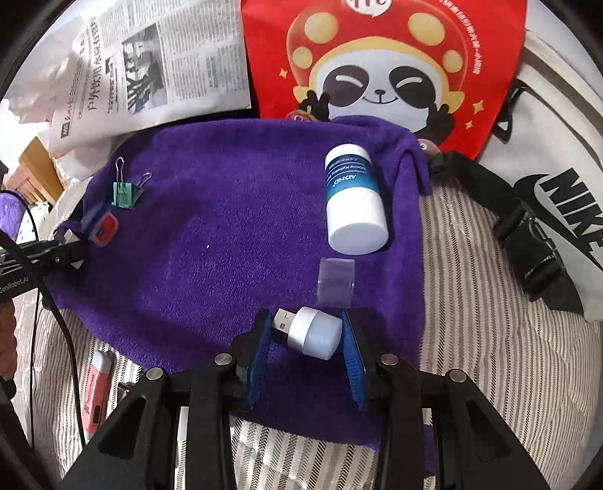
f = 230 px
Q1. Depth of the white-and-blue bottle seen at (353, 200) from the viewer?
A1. 128mm

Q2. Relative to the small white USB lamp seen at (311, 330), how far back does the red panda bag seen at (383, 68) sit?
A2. 25mm

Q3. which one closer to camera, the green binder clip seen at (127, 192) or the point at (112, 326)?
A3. The point at (112, 326)

